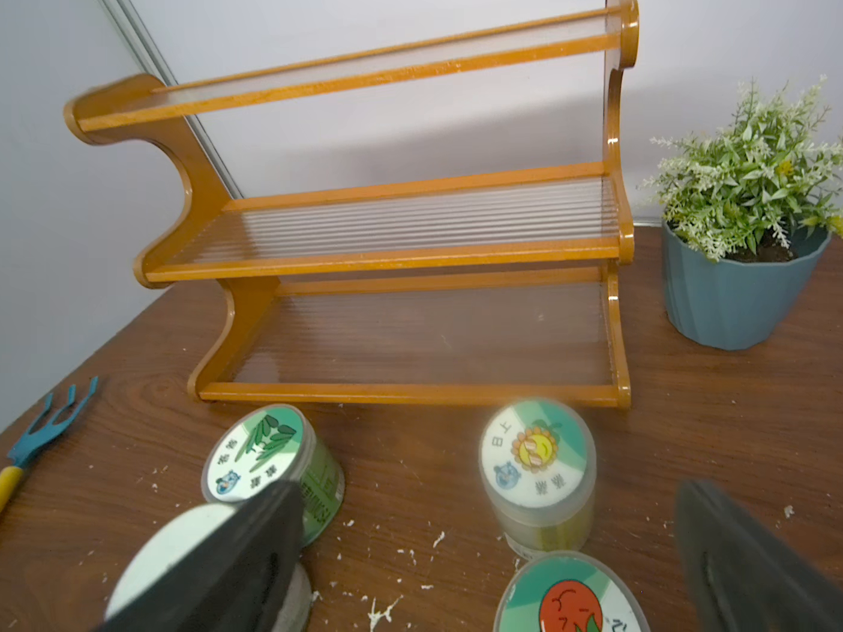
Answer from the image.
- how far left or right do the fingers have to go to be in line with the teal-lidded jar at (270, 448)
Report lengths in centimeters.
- Left by 16.7 cm.
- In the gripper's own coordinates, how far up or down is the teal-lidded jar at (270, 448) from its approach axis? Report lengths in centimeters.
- Down by 17.7 cm.
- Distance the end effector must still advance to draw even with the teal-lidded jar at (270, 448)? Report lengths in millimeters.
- 172 mm.
